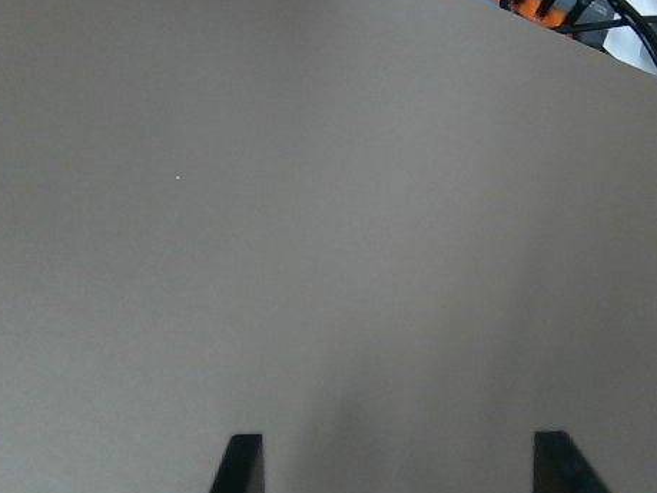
Pixel (279,264) — depth? Answer in centimetres.
Answer:
About 24.3 cm from the camera.
depth check: pixel (248,390) beyond pixel (637,108)? Answer yes or no.
Answer:
No.
From where this photo was taken, how far away is pixel (497,108)? Answer in centimetres.
Answer:
Estimated at 27.3 cm.
Estimate the true distance between pixel (544,46) and pixel (497,108). Answer in centimetres.
Answer:
3.9 cm
Taking 20 cm as the threshold, is pixel (544,46) beyond it from the camera? Answer yes or no.
Answer:
Yes.
Depth of pixel (619,158) from the viewer? Answer in centimetres.
Answer:
Around 27.6 cm.
Can you tell how far pixel (536,126) is from the camera? Answer in centimetres.
Answer:
Maybe 27.4 cm.
